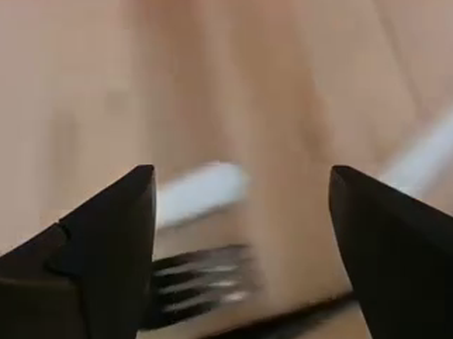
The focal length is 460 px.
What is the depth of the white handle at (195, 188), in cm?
19.4
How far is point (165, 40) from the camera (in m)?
0.226
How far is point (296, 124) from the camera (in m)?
0.208
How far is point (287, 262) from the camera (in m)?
0.185
